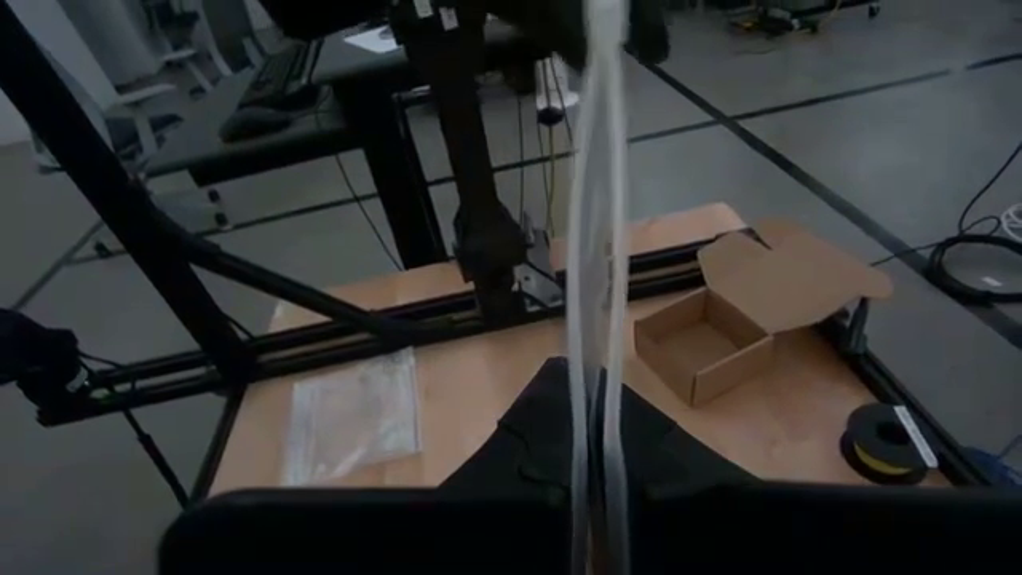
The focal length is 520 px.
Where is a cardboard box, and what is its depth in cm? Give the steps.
Pixel: (783, 281)
Edge pixels: (647, 363), (835, 248)
Size in pixels = √((835 - 647)² + (363 - 248)²) = 220 px
Actual size ≈ 26.3 cm
Distance = focal length · actual size / size in pixels = 520 · 26.3 / 220 = 62.2 cm
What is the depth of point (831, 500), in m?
0.034
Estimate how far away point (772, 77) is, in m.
2.949
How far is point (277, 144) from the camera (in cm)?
86.6
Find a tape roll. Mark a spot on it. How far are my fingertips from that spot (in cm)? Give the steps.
Where the fingertips would meet: pixel (566, 378), depth ≈ 10.9 cm
Tape roll: pixel (879, 448), depth ≈ 45.1 cm
Forward = object depth - fingertip depth = 45.1 - 10.9 = 34.2 cm
Right of the fingertips ≈ 30.9 cm
Down from the fingertips ≈ 12.1 cm
Total distance = √(forward² + right² + down²) = √(34.2² + 30.9² + 12.1²) = 47.7 cm
